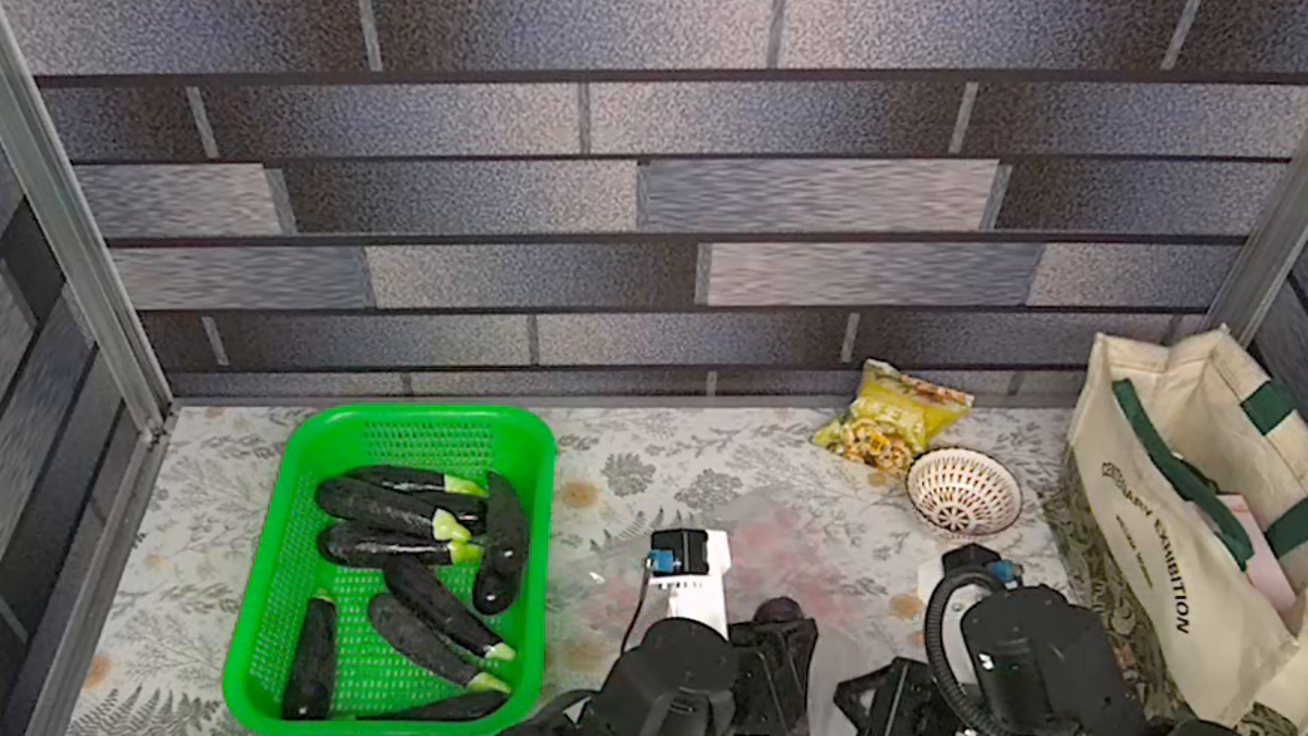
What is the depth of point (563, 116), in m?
1.011
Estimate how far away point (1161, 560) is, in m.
0.910
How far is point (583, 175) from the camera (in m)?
1.056
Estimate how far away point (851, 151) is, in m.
1.034
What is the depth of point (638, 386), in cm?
126.9
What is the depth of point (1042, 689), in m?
0.553
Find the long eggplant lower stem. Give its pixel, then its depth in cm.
(344, 541), 105.8 cm
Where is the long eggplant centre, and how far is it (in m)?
(422, 581), 1.037 m
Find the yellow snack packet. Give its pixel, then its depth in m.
(893, 417), 1.164 m
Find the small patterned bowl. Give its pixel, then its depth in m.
(960, 487), 1.133 m
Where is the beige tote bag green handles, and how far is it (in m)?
(1261, 575), 0.902 m
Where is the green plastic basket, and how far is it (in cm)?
(401, 592), 103.3 cm
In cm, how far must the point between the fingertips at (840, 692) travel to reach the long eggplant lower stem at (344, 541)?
52.9
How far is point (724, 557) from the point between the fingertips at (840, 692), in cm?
13.1
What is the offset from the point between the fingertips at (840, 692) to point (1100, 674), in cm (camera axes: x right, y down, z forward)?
8.8, -4.6, -20.9
